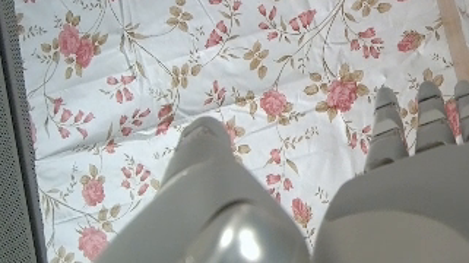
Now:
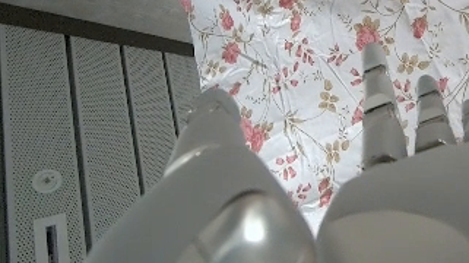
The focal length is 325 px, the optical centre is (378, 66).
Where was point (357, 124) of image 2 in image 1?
[211, 48]
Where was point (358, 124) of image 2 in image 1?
[213, 49]
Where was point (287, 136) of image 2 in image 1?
[123, 53]
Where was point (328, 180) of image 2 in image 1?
[170, 106]
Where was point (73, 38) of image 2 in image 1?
out of view
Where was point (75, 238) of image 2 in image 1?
out of view
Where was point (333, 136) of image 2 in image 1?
[183, 59]
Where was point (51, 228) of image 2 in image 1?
out of view
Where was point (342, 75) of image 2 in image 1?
out of view
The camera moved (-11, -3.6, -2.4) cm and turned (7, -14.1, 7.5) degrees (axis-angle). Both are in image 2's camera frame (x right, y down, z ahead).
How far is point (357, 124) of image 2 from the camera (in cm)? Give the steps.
Same point in image 1: (211, 48)
Lens distortion: small, but non-square pixels can throw off triangulation
Estimated depth ≈ 71.4 cm
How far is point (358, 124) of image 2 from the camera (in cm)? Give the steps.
Same point in image 1: (213, 49)
Lens distortion: small, but non-square pixels can throw off triangulation
Estimated depth ≈ 71.3 cm
